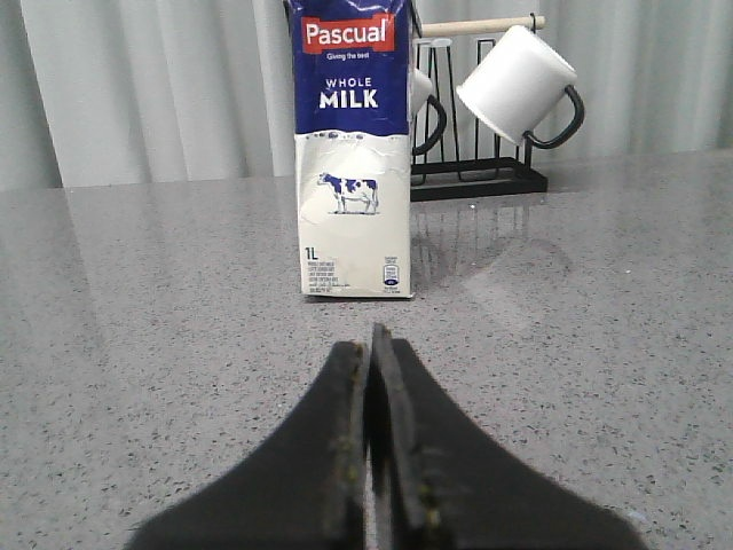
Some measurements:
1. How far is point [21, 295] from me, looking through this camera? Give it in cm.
43.5 centimeters
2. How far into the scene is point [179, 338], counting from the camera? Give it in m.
0.351 meters
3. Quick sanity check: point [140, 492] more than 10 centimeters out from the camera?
yep
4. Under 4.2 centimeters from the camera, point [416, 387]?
nope
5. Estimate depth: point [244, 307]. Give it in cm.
38.7 centimeters
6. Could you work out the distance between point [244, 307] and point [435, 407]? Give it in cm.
31.4 centimeters
